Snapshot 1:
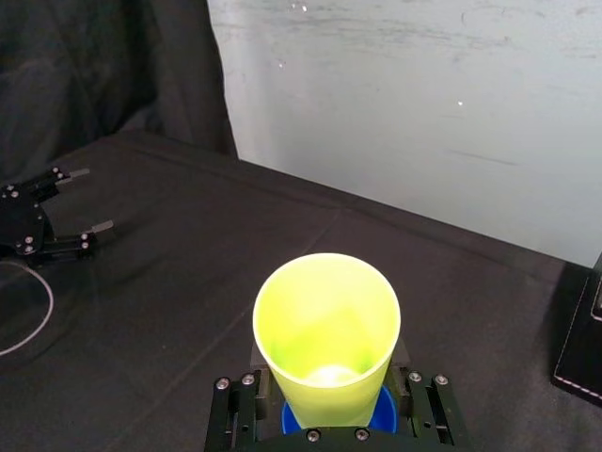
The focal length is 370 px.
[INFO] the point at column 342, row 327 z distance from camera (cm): 18.5
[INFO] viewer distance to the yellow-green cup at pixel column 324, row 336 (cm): 18.8
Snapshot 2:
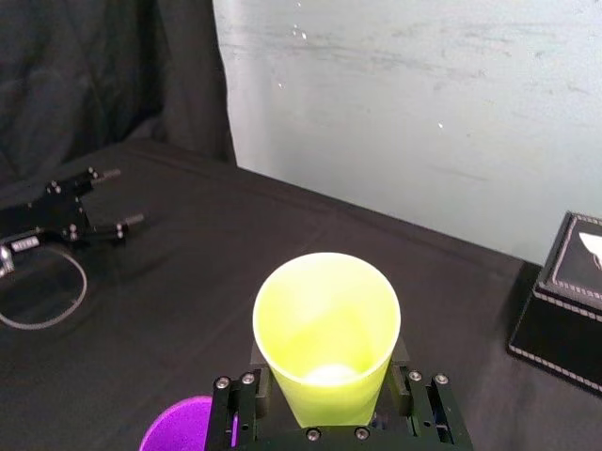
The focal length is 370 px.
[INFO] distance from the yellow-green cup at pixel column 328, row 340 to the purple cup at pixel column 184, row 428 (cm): 14.5
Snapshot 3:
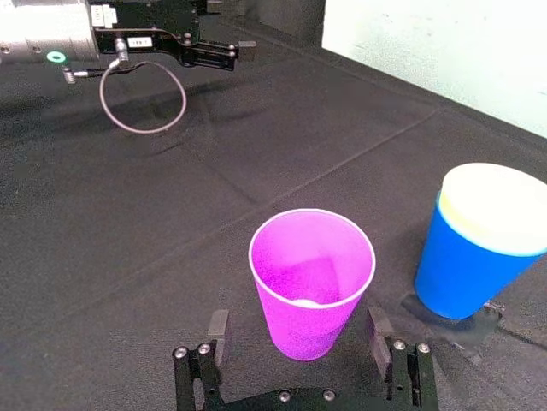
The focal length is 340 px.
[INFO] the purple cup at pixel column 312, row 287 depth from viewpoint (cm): 23.4
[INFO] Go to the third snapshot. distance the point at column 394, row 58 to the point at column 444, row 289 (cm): 76.2
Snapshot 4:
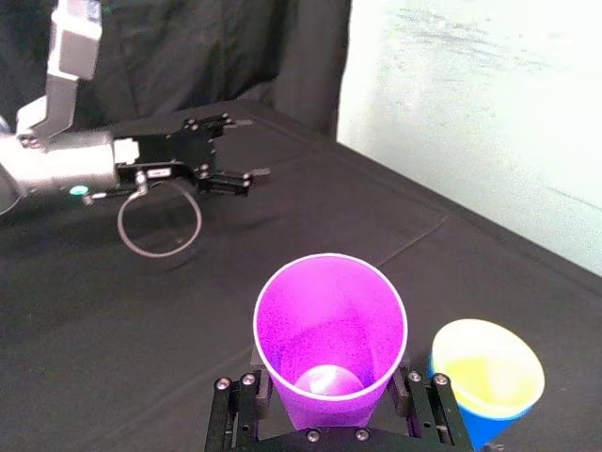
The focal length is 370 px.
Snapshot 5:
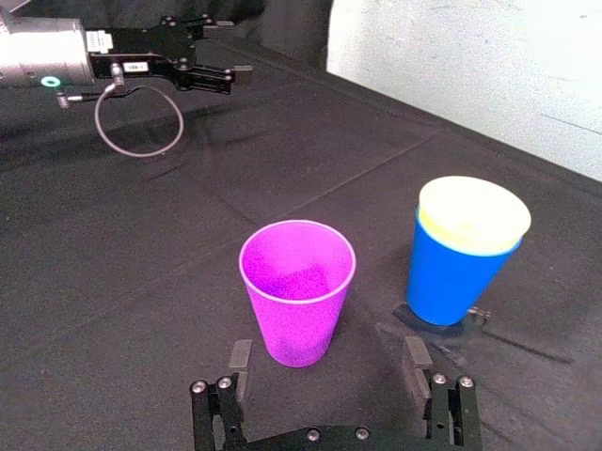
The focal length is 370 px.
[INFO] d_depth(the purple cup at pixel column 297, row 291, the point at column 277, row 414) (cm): 4.4
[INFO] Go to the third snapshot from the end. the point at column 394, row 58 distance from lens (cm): 82.3
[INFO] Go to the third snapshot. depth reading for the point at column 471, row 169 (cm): 20.3
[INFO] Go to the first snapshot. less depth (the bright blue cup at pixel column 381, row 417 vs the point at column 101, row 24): bright blue cup at pixel column 381, row 417
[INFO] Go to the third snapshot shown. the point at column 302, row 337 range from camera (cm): 18.1
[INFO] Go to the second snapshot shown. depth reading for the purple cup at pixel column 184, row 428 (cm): 25.8
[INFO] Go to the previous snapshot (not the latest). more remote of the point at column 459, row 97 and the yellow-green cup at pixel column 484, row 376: point at column 459, row 97
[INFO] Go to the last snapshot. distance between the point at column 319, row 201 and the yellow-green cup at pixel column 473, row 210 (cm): 18.3
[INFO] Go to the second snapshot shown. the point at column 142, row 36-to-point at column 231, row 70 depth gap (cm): 19.2
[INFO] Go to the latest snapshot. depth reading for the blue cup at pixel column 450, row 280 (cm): 23.1
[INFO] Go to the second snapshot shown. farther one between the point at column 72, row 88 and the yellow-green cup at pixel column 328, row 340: point at column 72, row 88
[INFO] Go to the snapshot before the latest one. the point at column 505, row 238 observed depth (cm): 48.1
